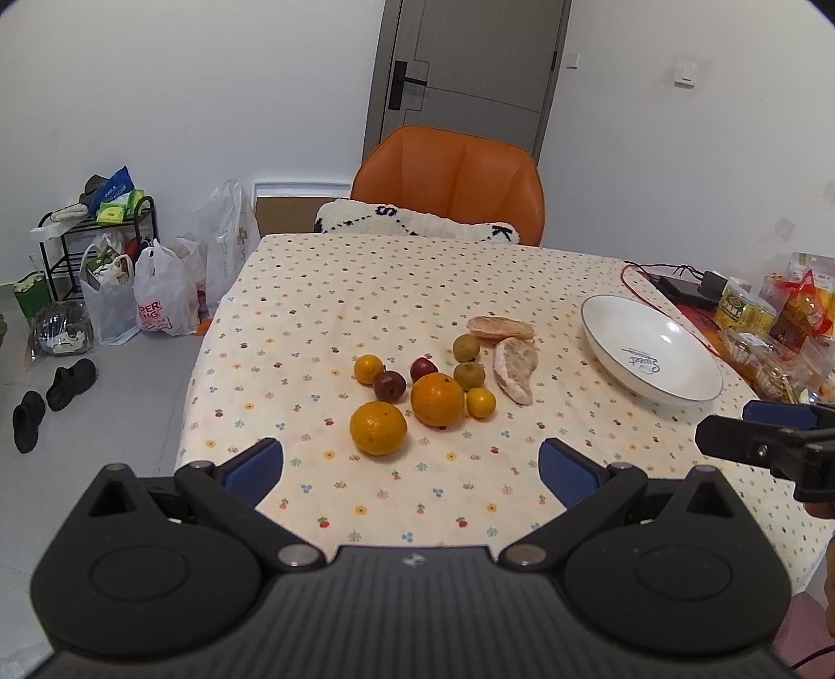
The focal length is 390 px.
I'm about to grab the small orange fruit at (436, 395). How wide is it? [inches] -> about 1.6 in
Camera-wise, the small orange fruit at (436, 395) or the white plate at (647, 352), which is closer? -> the small orange fruit
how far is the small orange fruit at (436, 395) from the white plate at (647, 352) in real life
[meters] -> about 0.324 m
